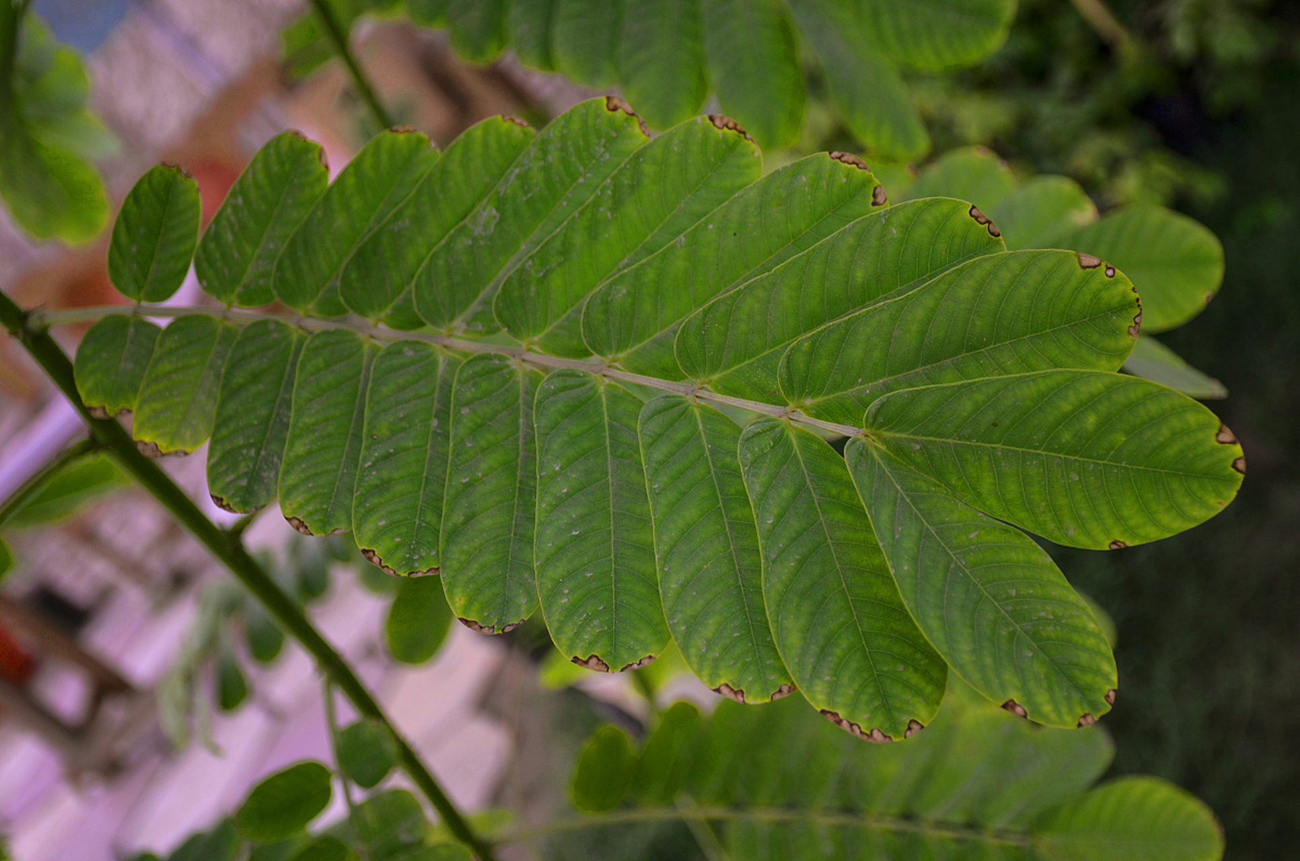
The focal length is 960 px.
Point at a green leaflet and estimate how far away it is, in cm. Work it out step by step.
Position in the image: (1069, 453)
Edges: (866, 422), (1241, 479)
Apparent size = √((1241 - 866)² + (479 - 422)²) = 379 px
True size ≈ 9.0 cm
Distance = focal length × true size / apparent size = 960 × 9.0 / 379 = 22.8 cm
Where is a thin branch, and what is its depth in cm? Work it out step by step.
Position in the image: (449, 344)
Edges: (33, 312), (858, 429)
Apparent size = √((858 - 33)² + (429 - 312)²) = 833 px
True size ≈ 26.7 cm
Distance = focal length × true size / apparent size = 960 × 26.7 / 833 = 30.8 cm
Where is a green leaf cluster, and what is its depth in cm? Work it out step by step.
Position in the image: (685, 411)
Edges: (100, 325), (1216, 512)
Apparent size = √((1216 - 100)² + (512 - 325)²) = 1132 px
True size ≈ 31.1 cm
Distance = focal length × true size / apparent size = 960 × 31.1 / 1132 = 26.4 cm
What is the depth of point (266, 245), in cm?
31.6
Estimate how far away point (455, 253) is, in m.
0.293
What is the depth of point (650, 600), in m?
0.264
